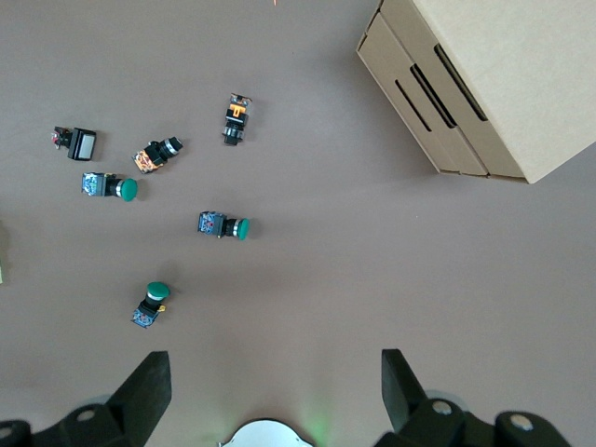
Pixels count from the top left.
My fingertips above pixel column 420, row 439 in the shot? Yes
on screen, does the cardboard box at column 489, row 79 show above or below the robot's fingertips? Above
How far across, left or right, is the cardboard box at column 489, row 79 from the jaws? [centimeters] 19.0cm to the right
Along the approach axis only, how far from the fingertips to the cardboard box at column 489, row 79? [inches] About 7.5in
